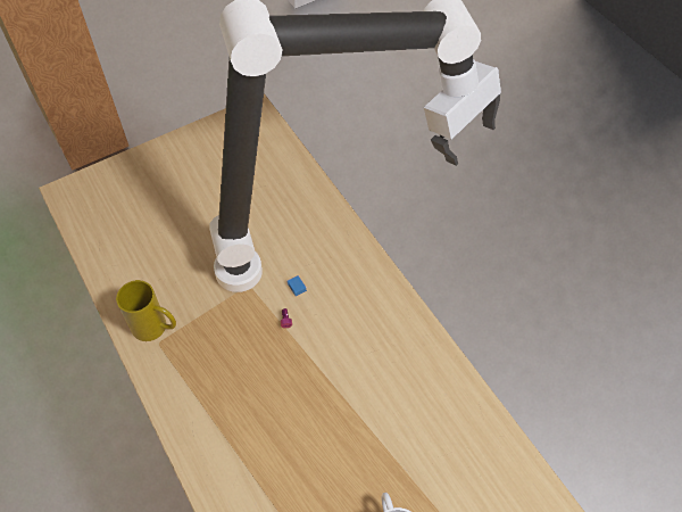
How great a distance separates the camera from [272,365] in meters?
1.378

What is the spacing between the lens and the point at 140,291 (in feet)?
4.535

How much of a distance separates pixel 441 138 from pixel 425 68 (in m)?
1.610

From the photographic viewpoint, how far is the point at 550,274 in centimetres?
231.5

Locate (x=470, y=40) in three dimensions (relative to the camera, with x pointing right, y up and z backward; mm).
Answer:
(199, 333, -1171)

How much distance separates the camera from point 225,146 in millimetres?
1180

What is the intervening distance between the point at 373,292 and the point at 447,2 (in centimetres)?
56.1

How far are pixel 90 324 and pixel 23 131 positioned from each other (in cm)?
88.4

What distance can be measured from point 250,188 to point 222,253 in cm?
15.8

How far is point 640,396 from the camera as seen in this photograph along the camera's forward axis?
2.092m

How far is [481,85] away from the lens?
50.06 inches

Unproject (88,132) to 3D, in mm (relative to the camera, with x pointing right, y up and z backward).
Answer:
(-847, 413, -2464)

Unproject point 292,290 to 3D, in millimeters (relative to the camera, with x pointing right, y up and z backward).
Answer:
(-96, -69, -1463)

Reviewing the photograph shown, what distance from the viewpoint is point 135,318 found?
1331mm

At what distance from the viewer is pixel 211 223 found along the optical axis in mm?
1391

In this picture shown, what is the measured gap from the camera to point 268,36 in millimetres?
993

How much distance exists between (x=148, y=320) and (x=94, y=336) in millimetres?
931
